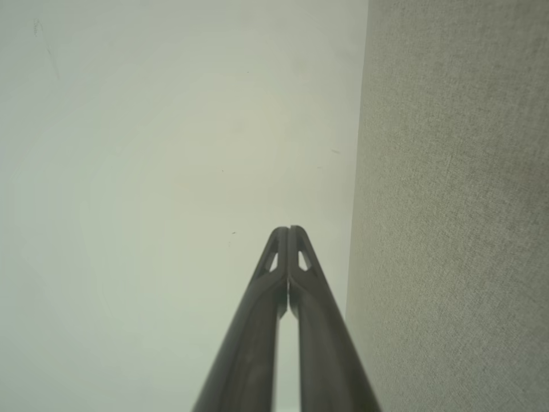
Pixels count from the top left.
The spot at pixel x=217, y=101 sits 444 millimetres from the camera.
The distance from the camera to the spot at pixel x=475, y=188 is 164 millimetres.
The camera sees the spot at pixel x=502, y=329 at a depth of 142 millimetres.
